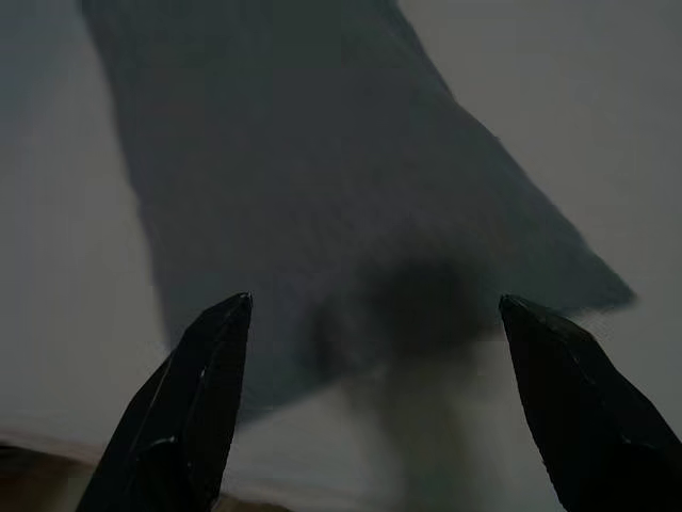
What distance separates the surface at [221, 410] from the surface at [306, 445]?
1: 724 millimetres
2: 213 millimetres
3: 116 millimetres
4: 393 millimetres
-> 2: 213 millimetres
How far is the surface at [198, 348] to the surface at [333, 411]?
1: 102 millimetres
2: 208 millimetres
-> 2: 208 millimetres
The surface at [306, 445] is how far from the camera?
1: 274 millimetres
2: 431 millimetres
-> 1: 274 millimetres
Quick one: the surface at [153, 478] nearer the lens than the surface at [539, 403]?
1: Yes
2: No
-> 1: Yes
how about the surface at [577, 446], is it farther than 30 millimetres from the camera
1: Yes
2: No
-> 1: Yes
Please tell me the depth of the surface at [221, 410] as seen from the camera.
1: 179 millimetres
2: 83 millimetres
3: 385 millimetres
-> 2: 83 millimetres
